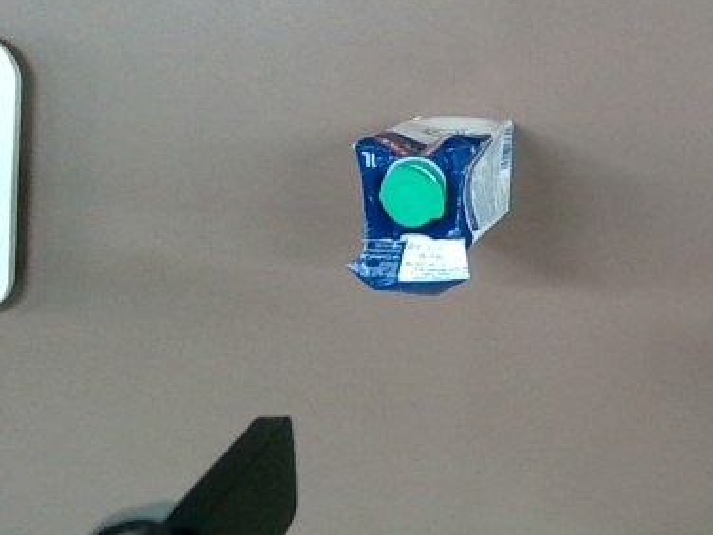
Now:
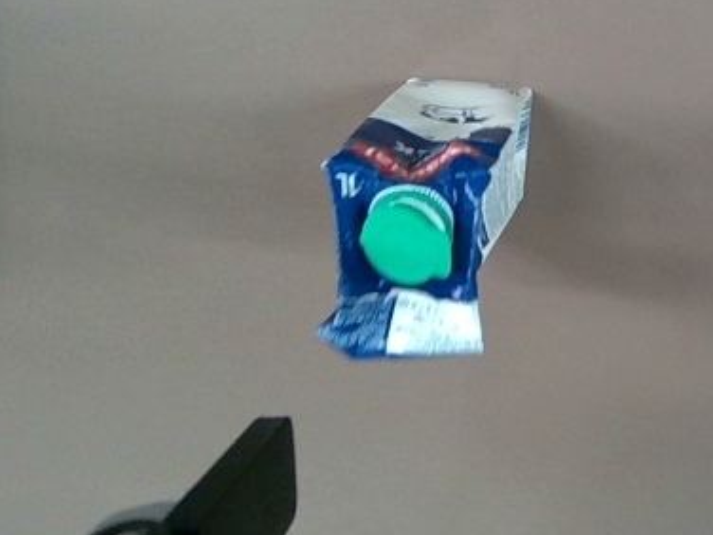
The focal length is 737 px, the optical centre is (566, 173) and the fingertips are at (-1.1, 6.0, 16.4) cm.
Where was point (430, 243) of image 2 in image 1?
[429, 194]
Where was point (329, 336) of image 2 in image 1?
[356, 269]
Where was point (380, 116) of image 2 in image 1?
[392, 131]
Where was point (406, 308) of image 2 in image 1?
[413, 249]
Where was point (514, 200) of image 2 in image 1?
[501, 208]
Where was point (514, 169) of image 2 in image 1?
[500, 182]
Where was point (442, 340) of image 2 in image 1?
[439, 270]
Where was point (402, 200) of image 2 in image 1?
[409, 165]
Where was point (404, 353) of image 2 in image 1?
[412, 281]
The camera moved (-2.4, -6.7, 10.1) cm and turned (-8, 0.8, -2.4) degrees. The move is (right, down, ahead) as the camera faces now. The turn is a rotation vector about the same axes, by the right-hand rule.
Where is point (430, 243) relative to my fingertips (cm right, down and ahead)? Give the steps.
In image 1: (429, 194)
Lens distortion: small
Corrected for the turn = (429, 194) rotated by (8, -0.8, 2.4) degrees = (419, 85)
Shift in y = 85 − 243 = -158 px
Pixels from centre = 85 − 173 = -88 px
Depth = (focal length × move down − pixels from centre × move ahead) ÷ shift = (737 × (-6.7) − (-88) × 10.1) ÷ (-158) = (-4937.9 − (-888.8)) ÷ (-158) = -4049.1 ÷ (-158) = 25.6 cm
Right of the camera = (x − centre x) × depth ÷ focal length = (430 − 566) × 25.6 ÷ 737 = -4.7 cm
Down from the camera = (y − centre y) × depth ÷ focal length = (243 − 173) × 25.6 ÷ 737 = 2.4 cm
From the fingertips = (right, down, depth) − fingertips = (-4.7, 2.4, 25.6) − (-1.1, 6.0, 16.4) = (-3.6, -3.6, 9.2) cm
Would the fingertips close on that exact spot? no
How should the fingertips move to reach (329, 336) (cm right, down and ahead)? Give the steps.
In image 1: (356, 269)
Lens distortion: small
Corrected for the turn = (356, 269) rotated by (8, -0.8, 2.4) degrees = (345, 157)
Shift in y = 157 − 336 = -179 px
Pixels from centre = 157 − 173 = -16 px
Depth = (focal length × move down − pixels from centre × move ahead) ÷ shift = (737 × (-6.7) − (-16) × 10.1) ÷ (-179) = (-4937.9 − (-161.6)) ÷ (-179) = -4776.3 ÷ (-179) = 26.7 cm
Right of the camera = (x − centre x) × depth ÷ focal length = (329 − 566) × 26.7 ÷ 737 = -8.6 cm
Down from the camera = (y − centre y) × depth ÷ focal length = (336 − 173) × 26.7 ÷ 737 = 5.9 cm
From the fingertips = (right, down, depth) − fingertips = (-8.6, 5.9, 26.7) − (-1.1, 6.0, 16.4) = (-7.5, -0.1, 10.3) cm
Would the fingertips close on that exact spot? no
